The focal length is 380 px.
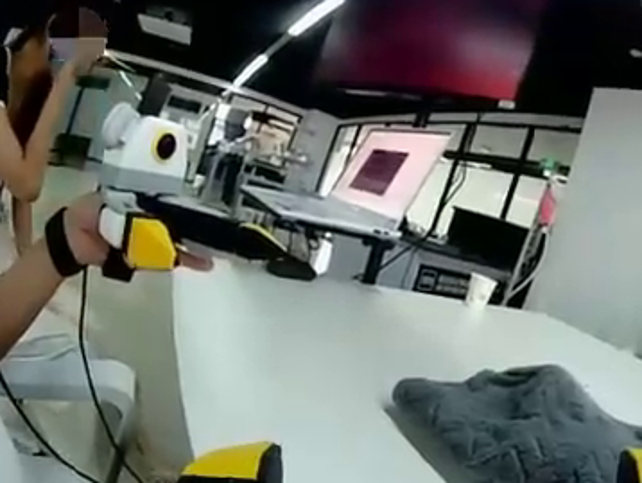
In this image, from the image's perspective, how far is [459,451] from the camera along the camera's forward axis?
23.7 cm

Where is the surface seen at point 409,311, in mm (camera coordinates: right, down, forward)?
(177, 141, 736)

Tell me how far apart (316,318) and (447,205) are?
428.6 cm

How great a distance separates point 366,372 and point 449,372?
0.425 feet

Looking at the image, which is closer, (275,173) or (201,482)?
(201,482)

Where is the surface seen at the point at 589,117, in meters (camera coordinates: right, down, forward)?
(2.104, -1.109, 2.430)

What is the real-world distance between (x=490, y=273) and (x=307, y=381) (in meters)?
2.657

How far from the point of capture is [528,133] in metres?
3.653

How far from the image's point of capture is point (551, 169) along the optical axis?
3.195 metres

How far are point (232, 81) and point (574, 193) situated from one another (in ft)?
17.462

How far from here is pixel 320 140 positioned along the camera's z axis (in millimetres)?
5492

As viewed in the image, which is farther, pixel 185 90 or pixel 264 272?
pixel 185 90

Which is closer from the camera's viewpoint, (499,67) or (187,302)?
(187,302)

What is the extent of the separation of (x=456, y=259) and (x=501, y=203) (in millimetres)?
1700

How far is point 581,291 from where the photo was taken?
88.13 inches

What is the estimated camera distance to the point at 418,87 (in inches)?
29.21

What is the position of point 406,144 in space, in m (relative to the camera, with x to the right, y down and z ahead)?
(0.191, -0.230, 0.857)

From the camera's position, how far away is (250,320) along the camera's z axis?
47.6 cm

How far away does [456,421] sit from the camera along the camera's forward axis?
261mm

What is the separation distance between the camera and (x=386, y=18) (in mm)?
845

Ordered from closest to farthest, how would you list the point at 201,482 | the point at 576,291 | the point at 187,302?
the point at 201,482, the point at 187,302, the point at 576,291

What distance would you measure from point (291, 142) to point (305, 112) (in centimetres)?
53.1

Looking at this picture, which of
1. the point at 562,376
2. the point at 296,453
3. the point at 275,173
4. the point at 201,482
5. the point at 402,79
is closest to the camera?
the point at 201,482
